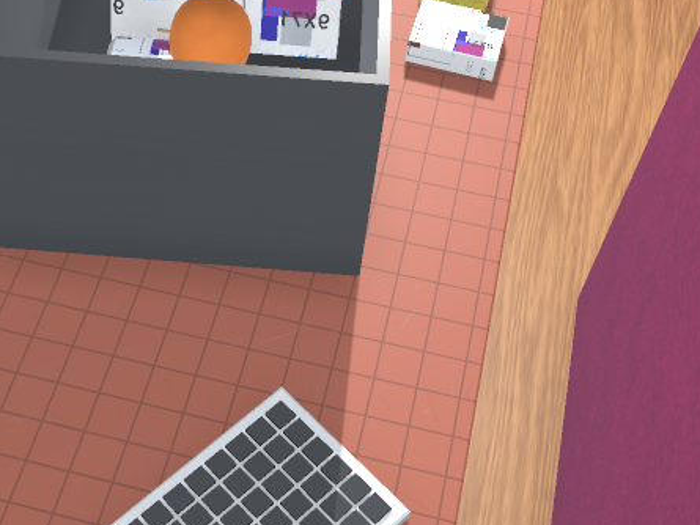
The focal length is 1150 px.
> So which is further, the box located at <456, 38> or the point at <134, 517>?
box located at <456, 38>
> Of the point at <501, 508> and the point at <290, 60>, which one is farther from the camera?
point at <501, 508>
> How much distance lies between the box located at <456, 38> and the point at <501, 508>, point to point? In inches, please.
26.8
